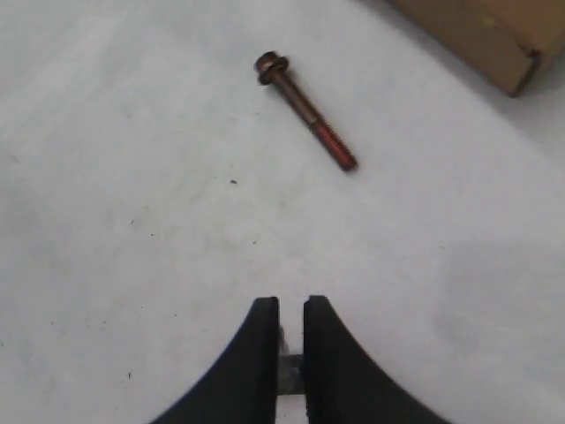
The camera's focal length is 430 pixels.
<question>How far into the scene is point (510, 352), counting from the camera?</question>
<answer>Somewhere near 19.6 cm.</answer>
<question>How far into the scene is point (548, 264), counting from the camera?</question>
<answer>Somewhere near 19.2 cm.</answer>
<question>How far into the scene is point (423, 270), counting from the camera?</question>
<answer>Somewhere near 20.7 cm.</answer>
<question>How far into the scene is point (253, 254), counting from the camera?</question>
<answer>Somewhere near 23.2 cm.</answer>
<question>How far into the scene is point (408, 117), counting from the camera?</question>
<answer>Somewhere near 20.9 cm.</answer>
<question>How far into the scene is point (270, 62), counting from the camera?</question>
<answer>Somewhere near 22.0 cm.</answer>
